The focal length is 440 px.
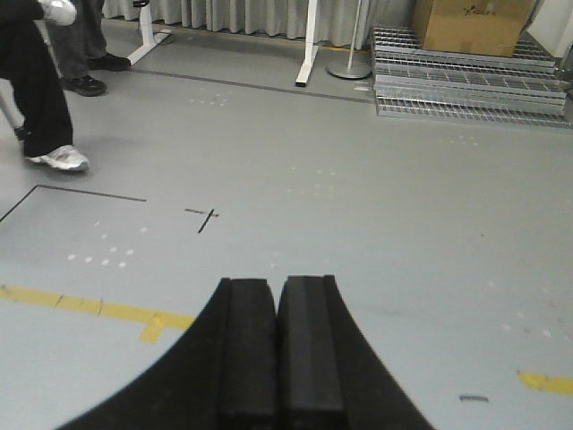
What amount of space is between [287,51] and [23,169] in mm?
1855

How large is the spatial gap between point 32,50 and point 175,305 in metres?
0.99

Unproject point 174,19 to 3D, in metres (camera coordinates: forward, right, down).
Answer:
(3.180, -0.731, -1.260)

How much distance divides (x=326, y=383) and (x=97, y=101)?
2.38 m

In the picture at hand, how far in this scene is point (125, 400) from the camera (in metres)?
0.08

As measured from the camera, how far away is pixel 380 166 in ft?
6.16

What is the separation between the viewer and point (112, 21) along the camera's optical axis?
3291mm

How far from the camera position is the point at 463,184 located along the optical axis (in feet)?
5.88

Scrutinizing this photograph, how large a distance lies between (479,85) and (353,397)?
2.52 meters

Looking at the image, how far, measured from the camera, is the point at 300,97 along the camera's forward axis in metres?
2.40

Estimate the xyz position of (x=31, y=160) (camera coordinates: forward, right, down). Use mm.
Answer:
(1771, -973, -136)

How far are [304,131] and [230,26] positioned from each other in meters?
1.41

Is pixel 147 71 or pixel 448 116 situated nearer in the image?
pixel 448 116

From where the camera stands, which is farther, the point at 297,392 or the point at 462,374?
the point at 462,374

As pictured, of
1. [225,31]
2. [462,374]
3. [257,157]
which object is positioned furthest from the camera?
[225,31]

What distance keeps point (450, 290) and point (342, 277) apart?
32.3 cm

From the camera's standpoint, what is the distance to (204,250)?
1.41m

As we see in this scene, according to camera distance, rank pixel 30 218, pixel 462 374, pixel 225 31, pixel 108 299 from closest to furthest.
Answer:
pixel 462 374, pixel 108 299, pixel 30 218, pixel 225 31

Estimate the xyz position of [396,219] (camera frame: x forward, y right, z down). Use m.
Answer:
(1.595, 0.433, 0.087)

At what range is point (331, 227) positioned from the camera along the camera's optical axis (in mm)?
1539

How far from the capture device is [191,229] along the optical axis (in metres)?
1.49

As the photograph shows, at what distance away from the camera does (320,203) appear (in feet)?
5.39

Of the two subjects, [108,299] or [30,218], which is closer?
[108,299]
